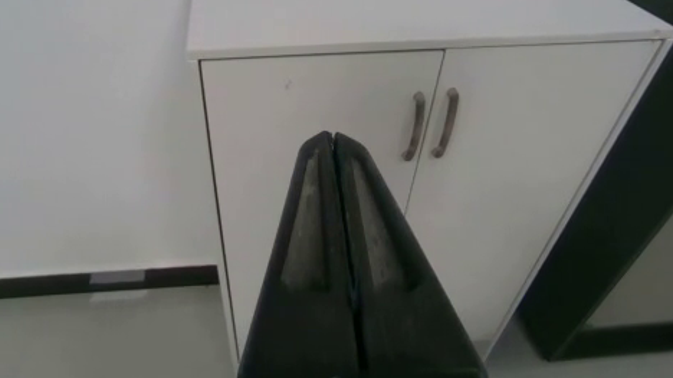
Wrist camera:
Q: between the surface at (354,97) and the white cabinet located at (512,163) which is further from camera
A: the white cabinet located at (512,163)
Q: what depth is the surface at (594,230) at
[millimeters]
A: 832mm
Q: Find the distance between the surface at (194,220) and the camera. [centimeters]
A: 91.4cm
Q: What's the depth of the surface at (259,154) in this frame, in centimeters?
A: 49.7cm
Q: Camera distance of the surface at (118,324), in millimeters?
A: 963mm
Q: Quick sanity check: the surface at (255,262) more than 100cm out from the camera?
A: nope
